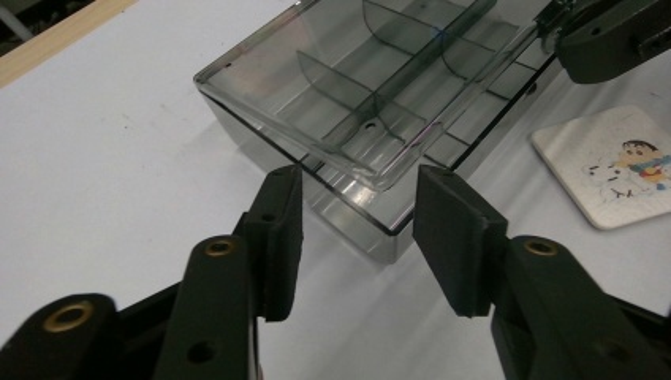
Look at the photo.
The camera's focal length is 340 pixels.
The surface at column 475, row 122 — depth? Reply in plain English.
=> I'd estimate 18.9 cm.
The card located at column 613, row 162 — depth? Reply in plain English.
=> I'd estimate 16.0 cm.
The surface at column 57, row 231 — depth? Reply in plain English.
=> I'd estimate 19.1 cm.
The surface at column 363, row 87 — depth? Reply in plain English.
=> I'd estimate 18.4 cm.
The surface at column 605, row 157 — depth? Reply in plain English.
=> I'd estimate 16.2 cm.
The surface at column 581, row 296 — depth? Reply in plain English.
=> I'd estimate 5.7 cm.
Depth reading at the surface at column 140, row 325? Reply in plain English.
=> It's roughly 6.6 cm from the lens.
